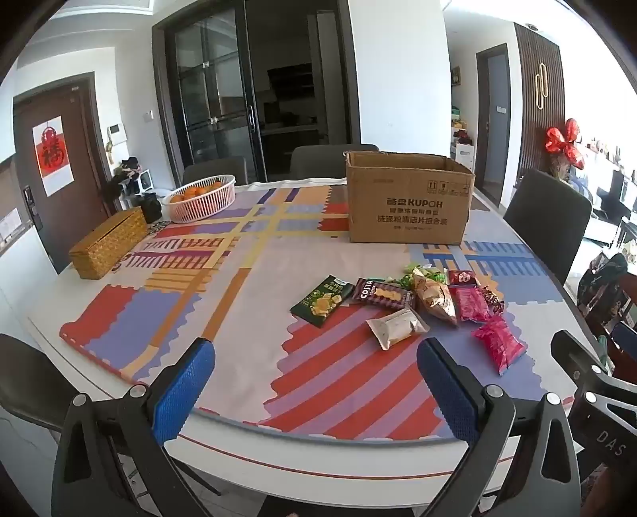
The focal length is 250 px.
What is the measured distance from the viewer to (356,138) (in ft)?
4.53

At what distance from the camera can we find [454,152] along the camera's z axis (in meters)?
2.94

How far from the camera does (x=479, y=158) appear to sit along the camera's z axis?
8.993 ft

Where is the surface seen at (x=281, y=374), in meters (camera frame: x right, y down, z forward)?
(-0.039, 0.117, 0.256)

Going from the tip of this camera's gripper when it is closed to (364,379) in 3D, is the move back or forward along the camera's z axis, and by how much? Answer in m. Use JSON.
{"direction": "forward", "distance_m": 0.111}

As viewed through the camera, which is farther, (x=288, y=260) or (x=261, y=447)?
(x=288, y=260)

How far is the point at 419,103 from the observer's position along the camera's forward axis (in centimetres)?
115.4

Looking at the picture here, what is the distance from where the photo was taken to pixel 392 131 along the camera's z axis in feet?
4.27

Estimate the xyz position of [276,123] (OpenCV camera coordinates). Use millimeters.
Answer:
(-605, -2310, 3300)

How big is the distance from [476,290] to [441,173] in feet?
0.65

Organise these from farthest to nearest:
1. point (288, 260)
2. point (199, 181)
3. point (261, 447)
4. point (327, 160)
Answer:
point (327, 160) → point (199, 181) → point (288, 260) → point (261, 447)

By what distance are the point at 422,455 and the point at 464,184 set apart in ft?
1.32

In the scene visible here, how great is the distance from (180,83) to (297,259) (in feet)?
6.73

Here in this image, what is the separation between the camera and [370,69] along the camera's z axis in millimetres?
1078

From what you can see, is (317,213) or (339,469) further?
(317,213)

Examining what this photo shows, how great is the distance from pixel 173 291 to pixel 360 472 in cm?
40.8

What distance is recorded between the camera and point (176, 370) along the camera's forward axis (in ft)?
0.25

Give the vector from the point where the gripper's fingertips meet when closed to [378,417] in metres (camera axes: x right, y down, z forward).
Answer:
(0.061, 0.109, 0.073)

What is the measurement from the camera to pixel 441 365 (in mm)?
81

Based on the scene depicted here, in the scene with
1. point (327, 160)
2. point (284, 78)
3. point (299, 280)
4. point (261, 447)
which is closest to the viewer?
point (261, 447)

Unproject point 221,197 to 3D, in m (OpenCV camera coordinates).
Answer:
(-0.278, -0.218, 0.665)

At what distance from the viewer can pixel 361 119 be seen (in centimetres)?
129.7

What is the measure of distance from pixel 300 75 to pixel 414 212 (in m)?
3.57

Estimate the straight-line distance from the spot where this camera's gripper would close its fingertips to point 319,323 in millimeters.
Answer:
183

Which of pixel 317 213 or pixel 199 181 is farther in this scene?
pixel 199 181

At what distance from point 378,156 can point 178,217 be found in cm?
58.1

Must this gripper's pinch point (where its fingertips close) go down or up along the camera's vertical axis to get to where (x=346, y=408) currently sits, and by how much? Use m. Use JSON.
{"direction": "down", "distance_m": 0.104}
